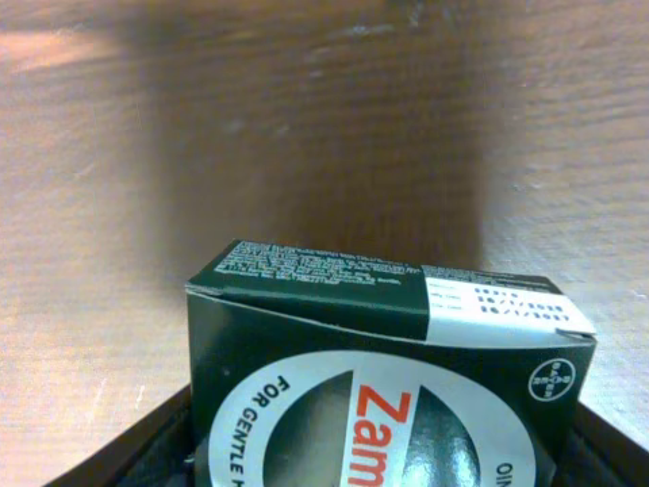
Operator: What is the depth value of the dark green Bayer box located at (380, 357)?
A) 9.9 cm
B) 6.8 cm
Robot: B) 6.8 cm
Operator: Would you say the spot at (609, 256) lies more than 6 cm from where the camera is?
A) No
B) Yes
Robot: B) Yes
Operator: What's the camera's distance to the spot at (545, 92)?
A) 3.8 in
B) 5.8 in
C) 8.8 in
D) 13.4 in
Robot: A) 3.8 in
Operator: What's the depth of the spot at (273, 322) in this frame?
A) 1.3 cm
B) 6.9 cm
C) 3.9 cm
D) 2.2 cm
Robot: B) 6.9 cm
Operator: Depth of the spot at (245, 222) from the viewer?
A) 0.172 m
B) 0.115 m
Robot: B) 0.115 m
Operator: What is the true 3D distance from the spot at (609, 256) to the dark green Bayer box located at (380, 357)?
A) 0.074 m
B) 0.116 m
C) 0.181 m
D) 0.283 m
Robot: A) 0.074 m
